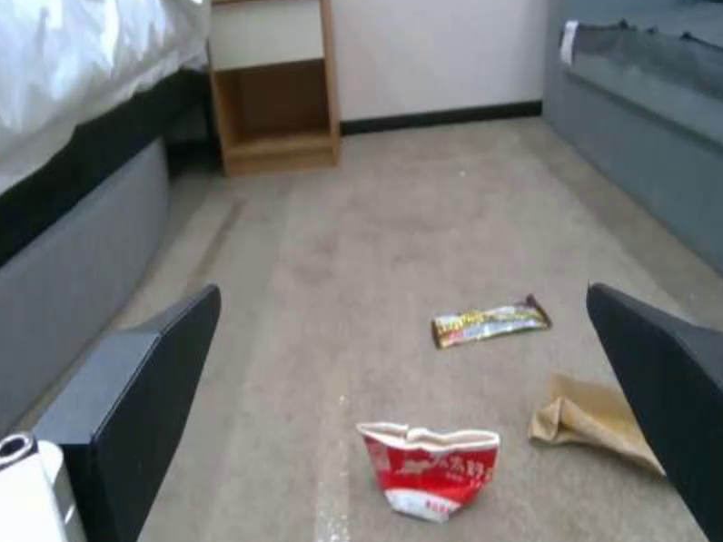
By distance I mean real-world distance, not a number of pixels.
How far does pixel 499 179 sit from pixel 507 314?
0.62 m

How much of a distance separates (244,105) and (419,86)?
27.47 inches

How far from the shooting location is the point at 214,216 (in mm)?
1326

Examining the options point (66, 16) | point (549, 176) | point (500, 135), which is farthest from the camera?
point (500, 135)

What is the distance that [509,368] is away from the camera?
0.71 m

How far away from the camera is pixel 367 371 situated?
2.436 ft

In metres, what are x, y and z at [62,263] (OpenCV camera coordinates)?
(-0.540, -0.010, 0.803)

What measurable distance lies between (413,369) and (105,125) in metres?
0.77

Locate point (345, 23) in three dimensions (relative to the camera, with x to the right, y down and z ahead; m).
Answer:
(-0.060, -0.713, 1.733)

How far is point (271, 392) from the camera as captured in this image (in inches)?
28.59

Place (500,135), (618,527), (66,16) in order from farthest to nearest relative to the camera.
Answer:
(500,135), (66,16), (618,527)

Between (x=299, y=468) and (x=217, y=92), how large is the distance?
117.5 centimetres

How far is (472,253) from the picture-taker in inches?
39.84

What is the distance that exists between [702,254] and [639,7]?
37.17 inches

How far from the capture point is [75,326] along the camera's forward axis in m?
0.84

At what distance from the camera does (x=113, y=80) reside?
901 mm

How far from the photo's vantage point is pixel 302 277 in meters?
1.00

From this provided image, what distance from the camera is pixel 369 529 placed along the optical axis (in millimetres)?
522

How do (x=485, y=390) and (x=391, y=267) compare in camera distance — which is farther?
(x=391, y=267)

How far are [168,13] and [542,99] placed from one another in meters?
1.40

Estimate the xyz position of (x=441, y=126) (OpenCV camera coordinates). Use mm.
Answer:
(333, -446, 1856)

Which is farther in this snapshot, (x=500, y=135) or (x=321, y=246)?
(x=500, y=135)
